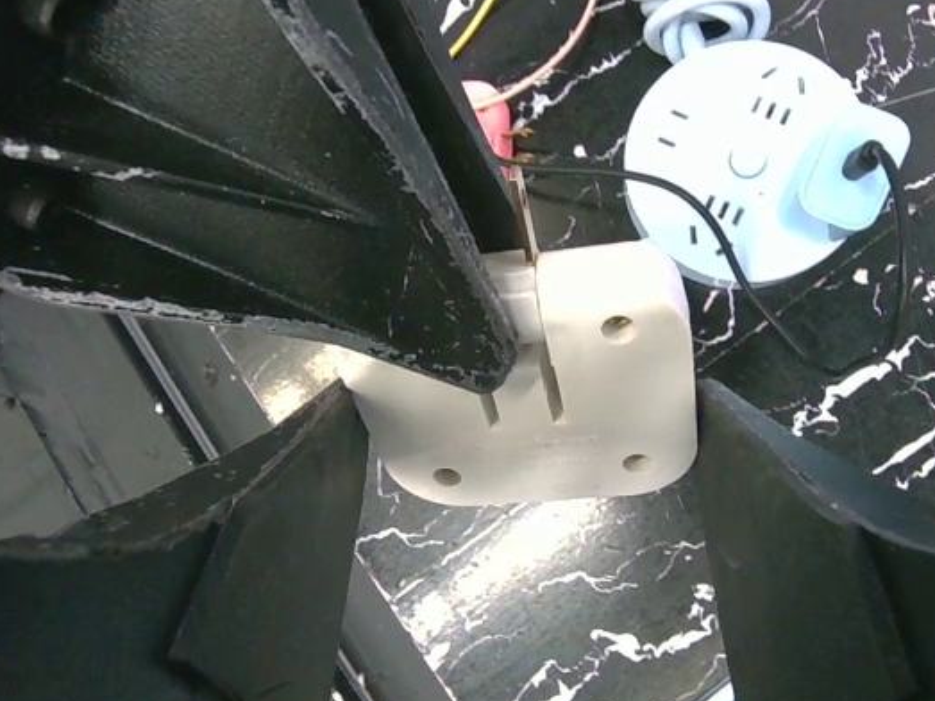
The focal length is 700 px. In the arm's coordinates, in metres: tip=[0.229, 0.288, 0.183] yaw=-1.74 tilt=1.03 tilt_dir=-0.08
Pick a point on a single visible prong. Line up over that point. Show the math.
Single visible prong: at (526, 233)
Spot straight below the gripper: (531, 393)
Gap right in the picture ≈ 0.004 m
Gap up in the picture ≈ 0.027 m
Picture right, in the arm's axes = (cos(yaw), sin(yaw)) = (cos(-1.74), sin(-1.74)) = (-0.168, -0.986)
Picture up, in the arm's axes = (-sin(yaw), cos(yaw)) = (0.986, -0.168)
Move = gap right * picture right + gap up * picture up = 0.004 * (-0.168, -0.986) + 0.027 * (0.986, -0.168) = (0.026, -0.008) m
Goal = tip + move = (0.229, 0.288) + (0.026, -0.008) = (0.255, 0.280) m
Length of the move = sqrt(0.026^2 + (-0.008)^2) = 0.027 m
Lined up before moving (within 0.02 m)? 0.027 >= 0.02, so no
